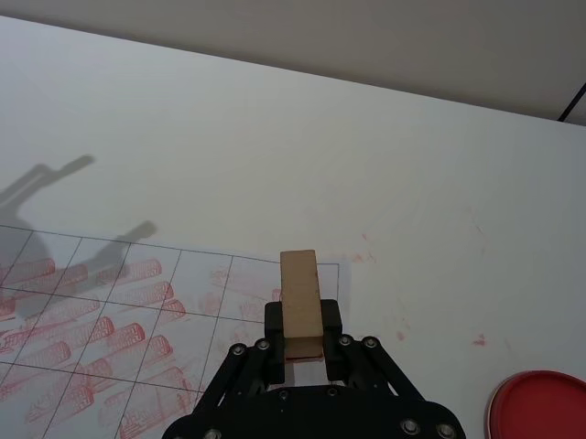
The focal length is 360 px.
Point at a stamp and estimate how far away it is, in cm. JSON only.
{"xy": [301, 294], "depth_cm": 16.5}
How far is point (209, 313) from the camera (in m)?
0.208
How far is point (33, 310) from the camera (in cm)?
20.8
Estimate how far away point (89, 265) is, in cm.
22.4
